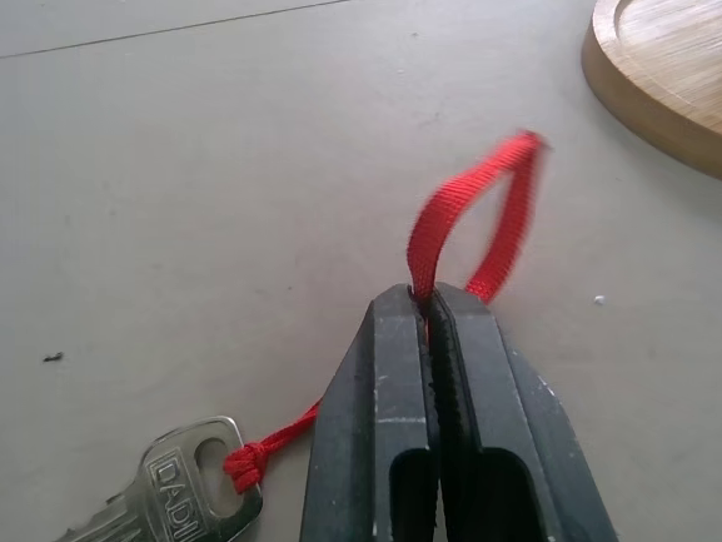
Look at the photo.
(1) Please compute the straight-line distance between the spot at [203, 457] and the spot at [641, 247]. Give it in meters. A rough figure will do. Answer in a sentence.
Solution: The distance of the spot at [203, 457] from the spot at [641, 247] is about 0.12m.
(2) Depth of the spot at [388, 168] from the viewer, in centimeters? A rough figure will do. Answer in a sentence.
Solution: The spot at [388, 168] lies at roughly 15cm from the camera.
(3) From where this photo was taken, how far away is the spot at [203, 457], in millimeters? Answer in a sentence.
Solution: The spot at [203, 457] sits 98mm from the camera.
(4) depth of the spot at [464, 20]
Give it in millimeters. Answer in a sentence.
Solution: The spot at [464, 20] appears at a camera distance of 196mm.
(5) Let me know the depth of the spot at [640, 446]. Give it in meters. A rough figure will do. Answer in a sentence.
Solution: The spot at [640, 446] is at a depth of 0.09m.
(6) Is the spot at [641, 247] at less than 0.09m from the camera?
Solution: No.
